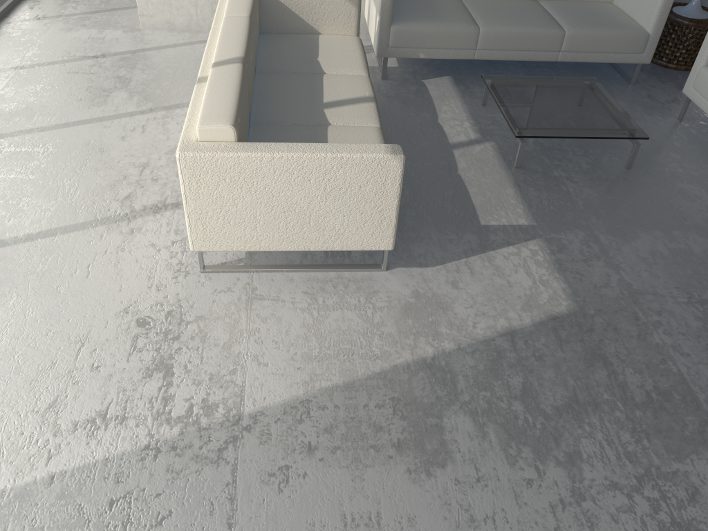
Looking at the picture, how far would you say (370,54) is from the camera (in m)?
4.42

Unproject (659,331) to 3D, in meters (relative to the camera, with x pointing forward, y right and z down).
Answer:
(2.41, 1.20, 0.26)

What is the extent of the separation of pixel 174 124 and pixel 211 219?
4.64 ft

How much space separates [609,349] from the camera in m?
2.32

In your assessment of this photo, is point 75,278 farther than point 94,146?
No

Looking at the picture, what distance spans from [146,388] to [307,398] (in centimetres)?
54

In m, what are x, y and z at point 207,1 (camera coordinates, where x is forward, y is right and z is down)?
(4.46, -1.07, -1.92)

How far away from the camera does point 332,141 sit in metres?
2.64

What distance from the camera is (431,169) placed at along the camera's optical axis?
3250 mm

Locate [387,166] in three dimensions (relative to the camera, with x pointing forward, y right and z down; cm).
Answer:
(220, 12, -36)

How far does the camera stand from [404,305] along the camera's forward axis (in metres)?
2.44

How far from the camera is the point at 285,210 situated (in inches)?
90.1

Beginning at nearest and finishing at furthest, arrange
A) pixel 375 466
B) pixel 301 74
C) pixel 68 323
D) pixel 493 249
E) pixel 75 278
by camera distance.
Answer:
pixel 375 466, pixel 68 323, pixel 75 278, pixel 493 249, pixel 301 74

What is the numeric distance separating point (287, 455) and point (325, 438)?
134 mm

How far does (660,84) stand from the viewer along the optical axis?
429cm

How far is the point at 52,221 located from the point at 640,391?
8.22ft

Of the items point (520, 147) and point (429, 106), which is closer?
point (520, 147)

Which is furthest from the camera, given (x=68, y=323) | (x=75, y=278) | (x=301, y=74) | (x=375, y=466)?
(x=301, y=74)

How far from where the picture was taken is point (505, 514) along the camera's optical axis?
1791 mm

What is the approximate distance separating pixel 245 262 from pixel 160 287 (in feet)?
1.18

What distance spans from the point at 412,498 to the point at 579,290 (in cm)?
123

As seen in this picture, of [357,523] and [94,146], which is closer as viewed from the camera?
[357,523]

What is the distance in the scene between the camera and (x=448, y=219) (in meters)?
2.91
